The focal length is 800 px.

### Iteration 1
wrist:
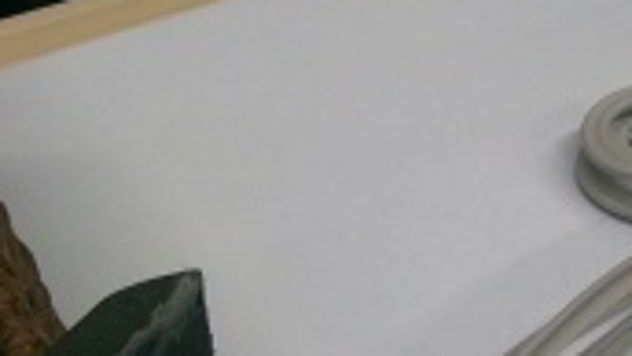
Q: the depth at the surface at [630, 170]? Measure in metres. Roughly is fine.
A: 0.32
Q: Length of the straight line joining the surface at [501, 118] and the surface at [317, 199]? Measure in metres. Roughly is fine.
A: 0.10
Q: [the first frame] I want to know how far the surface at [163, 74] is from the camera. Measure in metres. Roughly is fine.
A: 0.43

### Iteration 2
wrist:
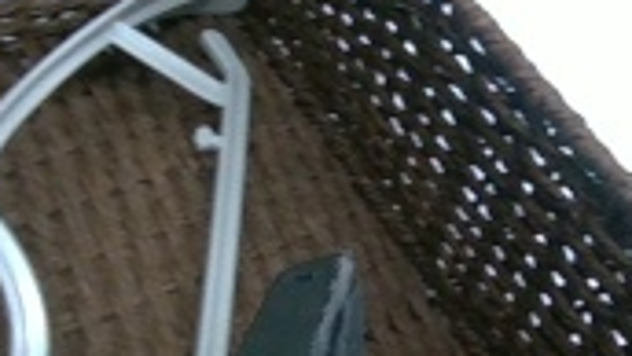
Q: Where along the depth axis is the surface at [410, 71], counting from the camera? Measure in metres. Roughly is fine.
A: 0.27
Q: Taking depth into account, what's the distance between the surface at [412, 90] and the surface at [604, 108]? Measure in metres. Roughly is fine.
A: 0.17
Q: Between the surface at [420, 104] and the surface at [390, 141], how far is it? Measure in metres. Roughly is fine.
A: 0.03

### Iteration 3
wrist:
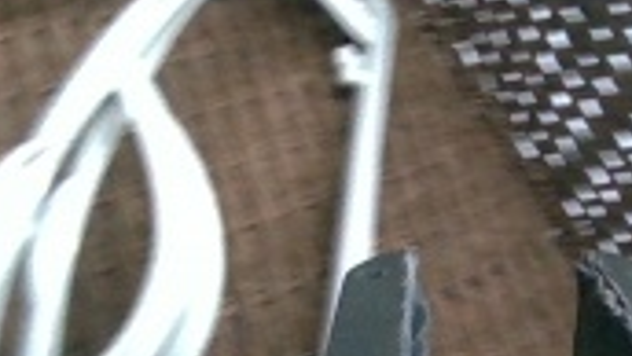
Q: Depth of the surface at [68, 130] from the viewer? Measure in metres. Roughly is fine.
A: 0.22
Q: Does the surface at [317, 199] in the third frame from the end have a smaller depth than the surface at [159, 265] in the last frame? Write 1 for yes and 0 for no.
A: 0
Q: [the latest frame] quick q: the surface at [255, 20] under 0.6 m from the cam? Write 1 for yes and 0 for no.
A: 1
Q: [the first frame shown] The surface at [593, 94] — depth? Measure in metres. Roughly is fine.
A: 0.39
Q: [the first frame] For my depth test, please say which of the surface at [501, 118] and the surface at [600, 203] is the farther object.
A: surface at [501, 118]
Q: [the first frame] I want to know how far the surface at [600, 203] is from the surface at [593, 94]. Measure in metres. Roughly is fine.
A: 0.08
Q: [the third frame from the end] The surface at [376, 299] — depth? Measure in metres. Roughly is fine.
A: 0.30
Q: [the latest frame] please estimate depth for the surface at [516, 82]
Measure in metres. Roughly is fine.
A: 0.31
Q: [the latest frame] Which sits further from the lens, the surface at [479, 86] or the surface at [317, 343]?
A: surface at [479, 86]
